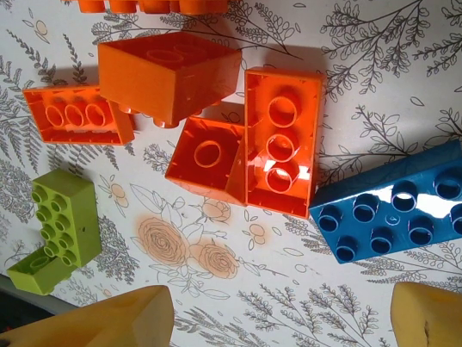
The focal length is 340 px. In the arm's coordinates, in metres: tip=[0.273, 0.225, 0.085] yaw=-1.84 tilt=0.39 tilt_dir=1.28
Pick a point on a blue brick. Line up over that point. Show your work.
Blue brick: pixel (400, 210)
Going straight down, the gripper lands at: (330, 204)
Gap right in the image ≈ 0.028 m
Gap up in the image ≈ 0.005 m
Image right, in the arm's axes = (cos(yaw), sin(yaw)) = (cos(-1.84), sin(-1.84)) = (-0.266, -0.964)
Image up, in the arm's axes = (-sin(yaw), cos(yaw)) = (0.964, -0.266)
Move = gap right * image right + gap up * image up = 0.028 * (-0.266, -0.964) + 0.005 * (0.964, -0.266) = (-0.003, -0.028) m
Goal = tip + move = (0.273, 0.225) + (-0.003, -0.028) = (0.270, 0.197) m
Distance to move = sqrt((-0.003)^2 + (-0.028)^2) = 0.028 m
Lined up before moving (within 0.02 m)? 0.028 >= 0.02, so no
